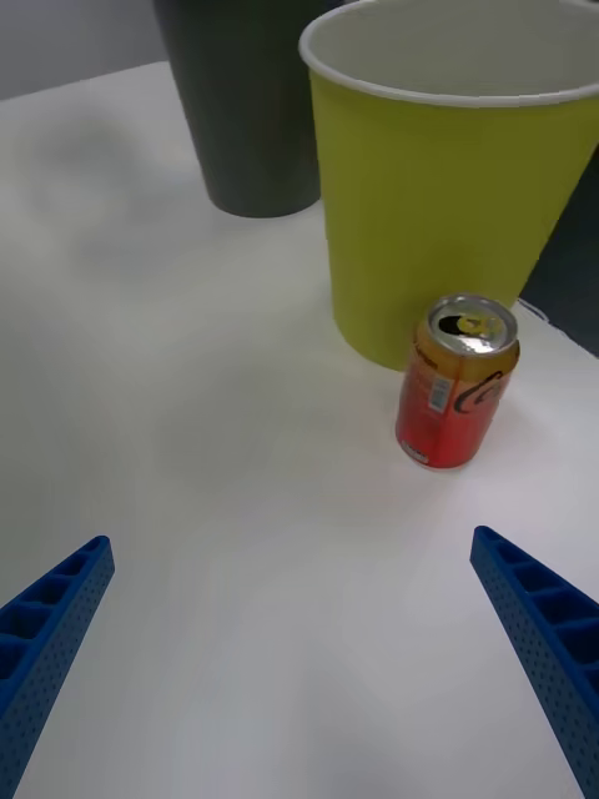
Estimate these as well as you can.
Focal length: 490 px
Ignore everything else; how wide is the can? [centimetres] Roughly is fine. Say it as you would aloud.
Six centimetres.
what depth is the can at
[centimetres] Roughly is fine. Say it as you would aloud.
Thirty centimetres.
